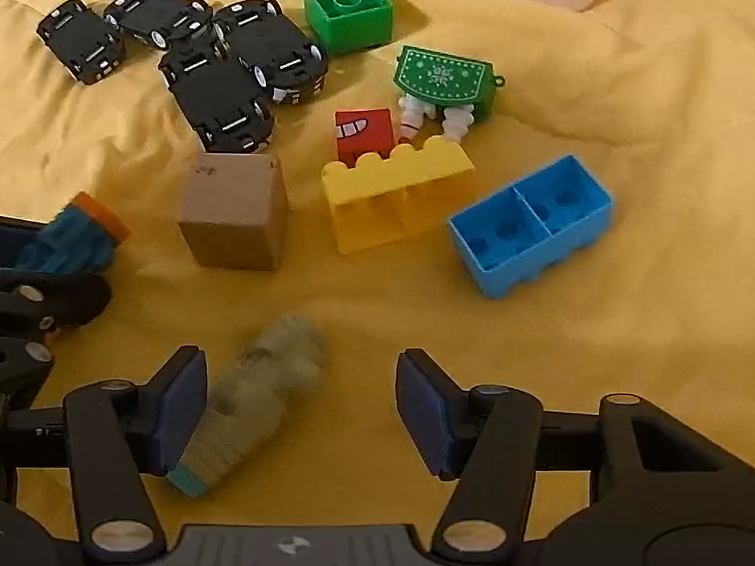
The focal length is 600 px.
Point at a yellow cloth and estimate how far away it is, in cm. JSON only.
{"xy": [712, 180], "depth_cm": 18.7}
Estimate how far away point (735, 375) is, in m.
0.150
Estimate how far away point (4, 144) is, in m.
0.255
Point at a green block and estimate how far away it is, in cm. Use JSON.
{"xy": [348, 13], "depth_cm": 24.8}
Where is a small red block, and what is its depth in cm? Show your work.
Location: (363, 136)
Opposite edges: (335, 139), (395, 134)
Apparent span = √((395 - 335)² + (139 - 134)²) = 60 px
Physical span ≈ 2.1 cm
Distance = focal length · physical span / apparent span = 600 · 2.1 / 60 = 21.0 cm
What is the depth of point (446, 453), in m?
0.095
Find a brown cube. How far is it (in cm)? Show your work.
Location: (234, 212)
Opposite edges: (230, 269), (235, 154)
Apparent span = √((235 - 230)² + (269 - 154)²) = 115 px
Physical span ≈ 3.9 cm
Distance = focal length · physical span / apparent span = 600 · 3.9 / 115 = 20.3 cm
